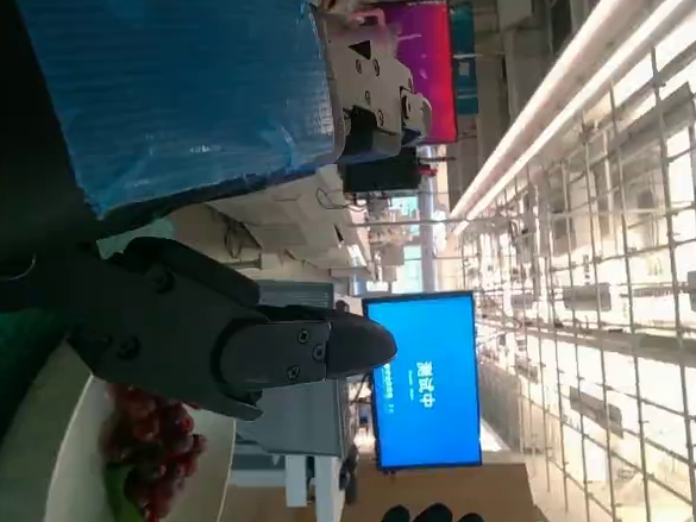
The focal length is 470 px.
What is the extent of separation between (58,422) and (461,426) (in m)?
1.435

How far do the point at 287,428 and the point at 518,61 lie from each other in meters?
4.414

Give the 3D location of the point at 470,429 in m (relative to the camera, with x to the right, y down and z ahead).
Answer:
(0.395, 0.545, 1.485)

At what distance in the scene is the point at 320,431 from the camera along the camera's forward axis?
1.180 m

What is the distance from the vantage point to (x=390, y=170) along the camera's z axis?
2.176 meters

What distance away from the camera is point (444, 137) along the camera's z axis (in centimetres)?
207.2

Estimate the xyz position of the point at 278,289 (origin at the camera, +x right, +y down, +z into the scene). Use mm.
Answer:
(-175, 73, 1189)

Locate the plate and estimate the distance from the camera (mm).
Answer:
[35,484], 213 mm

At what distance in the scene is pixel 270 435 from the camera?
1.210 m

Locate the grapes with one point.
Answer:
(150, 452)

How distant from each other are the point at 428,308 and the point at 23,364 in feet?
4.336

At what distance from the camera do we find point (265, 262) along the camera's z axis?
1314 mm

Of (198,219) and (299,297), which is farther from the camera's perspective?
(198,219)

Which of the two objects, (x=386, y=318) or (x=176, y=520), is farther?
(x=386, y=318)

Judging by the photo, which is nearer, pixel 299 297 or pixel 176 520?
pixel 176 520

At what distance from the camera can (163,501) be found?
332mm

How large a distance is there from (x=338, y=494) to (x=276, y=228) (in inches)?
75.27

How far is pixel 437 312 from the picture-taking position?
1502 mm

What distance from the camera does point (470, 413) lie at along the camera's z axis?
4.881 feet
